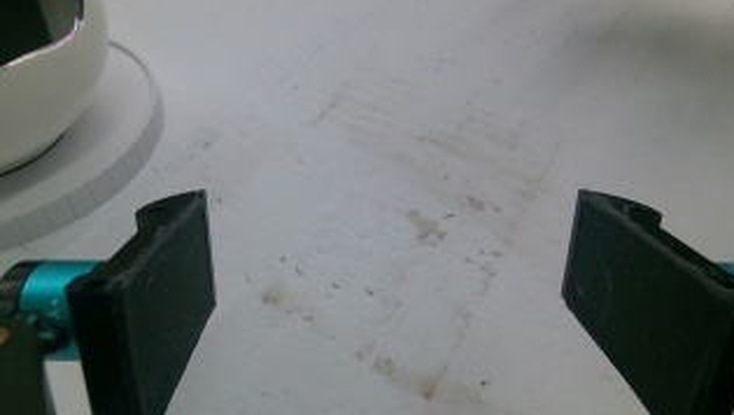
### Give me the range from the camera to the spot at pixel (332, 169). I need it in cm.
Roughly 25.1 centimeters.

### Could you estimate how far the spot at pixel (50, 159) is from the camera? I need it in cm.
Roughly 22.0 centimeters.

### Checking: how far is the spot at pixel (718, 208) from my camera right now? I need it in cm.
25.7 centimeters or so.

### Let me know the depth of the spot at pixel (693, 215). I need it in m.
0.251 meters or so.

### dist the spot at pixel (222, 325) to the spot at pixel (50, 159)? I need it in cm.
approx 11.6 centimeters

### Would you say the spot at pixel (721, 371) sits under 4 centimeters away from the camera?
No.

